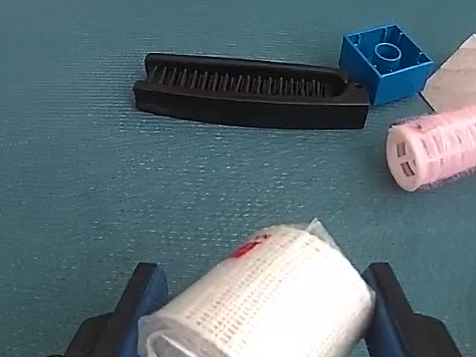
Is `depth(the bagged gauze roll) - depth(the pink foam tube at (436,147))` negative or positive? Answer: Negative.
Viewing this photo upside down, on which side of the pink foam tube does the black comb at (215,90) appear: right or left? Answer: Right.
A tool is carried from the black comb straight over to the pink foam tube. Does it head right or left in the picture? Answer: Right.
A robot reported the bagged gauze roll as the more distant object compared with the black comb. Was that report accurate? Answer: No.
